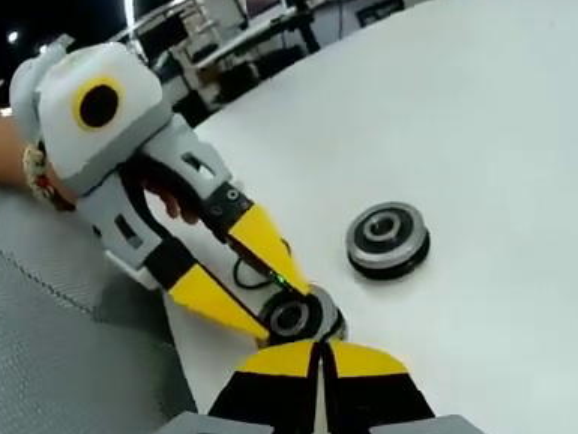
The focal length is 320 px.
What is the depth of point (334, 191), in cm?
23.6
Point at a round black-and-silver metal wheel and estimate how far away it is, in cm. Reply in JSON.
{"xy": [386, 241], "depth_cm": 15.0}
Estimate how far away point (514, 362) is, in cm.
9.5
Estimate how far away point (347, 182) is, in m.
0.239
